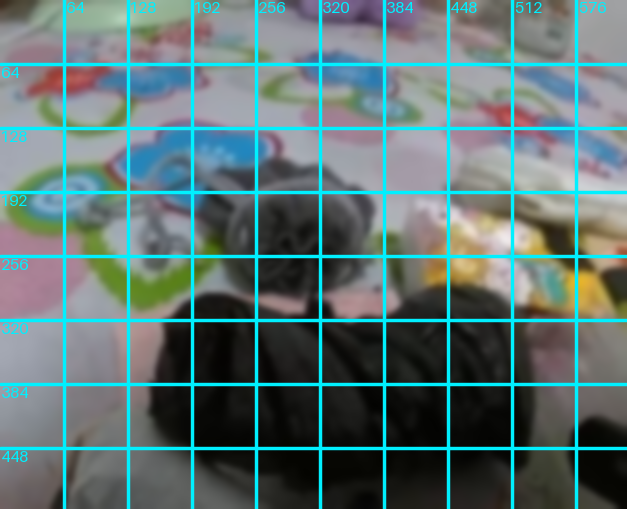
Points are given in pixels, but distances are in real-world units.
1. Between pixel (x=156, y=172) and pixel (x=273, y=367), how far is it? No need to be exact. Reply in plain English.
Roughly 0.17 metres.
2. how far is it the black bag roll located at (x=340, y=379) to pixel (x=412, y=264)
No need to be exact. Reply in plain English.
They're about 0.09 metres apart.
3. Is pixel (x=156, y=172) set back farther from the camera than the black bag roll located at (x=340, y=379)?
Yep
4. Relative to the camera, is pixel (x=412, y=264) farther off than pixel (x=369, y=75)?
Nope
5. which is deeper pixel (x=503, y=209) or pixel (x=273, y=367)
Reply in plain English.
Pixel (x=503, y=209) is the more distant one.
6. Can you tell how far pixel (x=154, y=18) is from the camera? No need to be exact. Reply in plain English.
0.46 metres, roughly.
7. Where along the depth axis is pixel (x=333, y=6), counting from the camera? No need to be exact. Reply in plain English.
0.51 metres or so.
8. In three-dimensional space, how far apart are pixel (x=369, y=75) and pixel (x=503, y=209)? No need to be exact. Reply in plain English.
The distance is about 0.21 metres.
